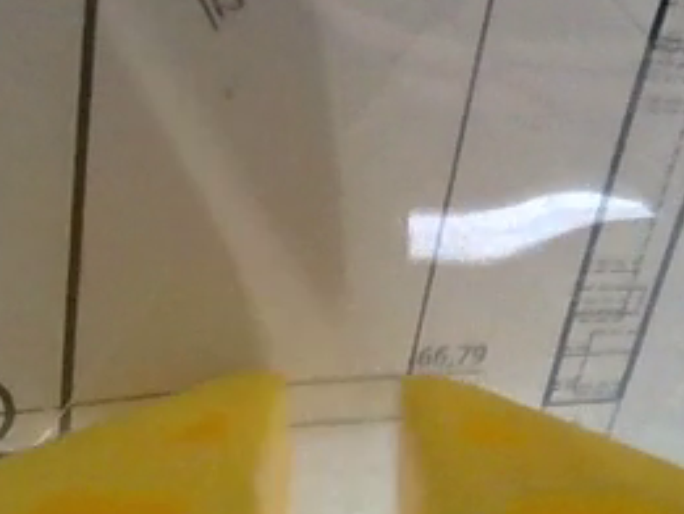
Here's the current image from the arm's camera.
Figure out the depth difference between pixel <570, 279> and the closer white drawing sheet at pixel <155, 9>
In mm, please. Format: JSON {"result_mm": 29}
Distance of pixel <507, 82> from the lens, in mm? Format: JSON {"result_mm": 84}
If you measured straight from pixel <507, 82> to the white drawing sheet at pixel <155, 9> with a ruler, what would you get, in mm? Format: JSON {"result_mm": 30}
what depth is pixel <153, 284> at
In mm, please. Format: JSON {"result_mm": 82}
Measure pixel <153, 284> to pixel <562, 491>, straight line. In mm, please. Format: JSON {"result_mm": 34}
